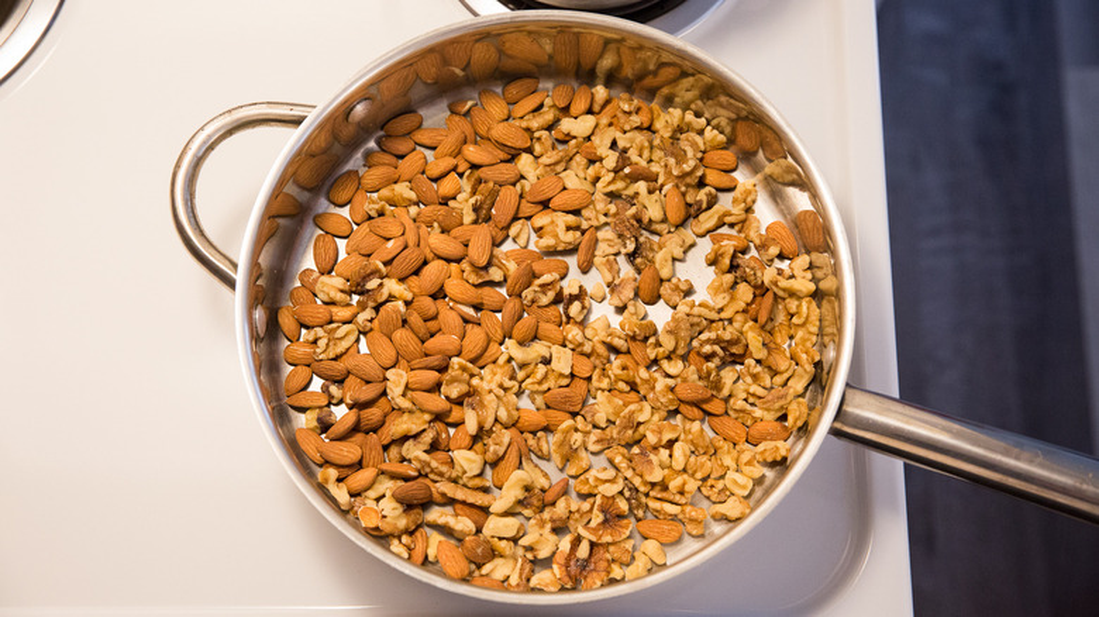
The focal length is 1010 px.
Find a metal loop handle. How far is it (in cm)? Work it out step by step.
Position in the image: (196, 164)
Edge pixels: (188, 250), (251, 103)
Apparent size = √((251 − 188)² + (250 − 103)²) = 160 px
Real size ≈ 8.3 cm
Distance = focal length × real size / apparent size = 1010 × 8.3 / 160 = 52.4 cm
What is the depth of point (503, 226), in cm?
59.2
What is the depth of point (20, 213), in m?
0.60
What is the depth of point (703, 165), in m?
0.60
